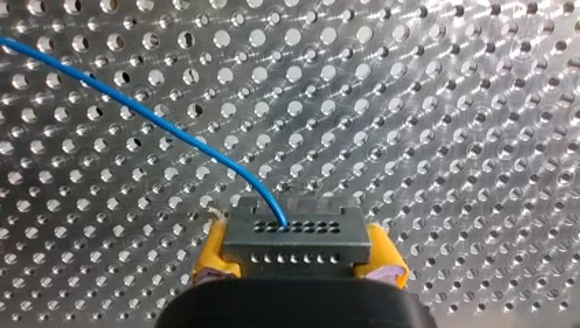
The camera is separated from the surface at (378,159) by 25.8 centimetres.
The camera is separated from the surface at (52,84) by 24.4 centimetres.
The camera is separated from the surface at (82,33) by 23.2 centimetres.
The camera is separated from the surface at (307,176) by 26.3 centimetres.
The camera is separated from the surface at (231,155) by 25.8 centimetres.
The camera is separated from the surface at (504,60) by 23.7 centimetres.
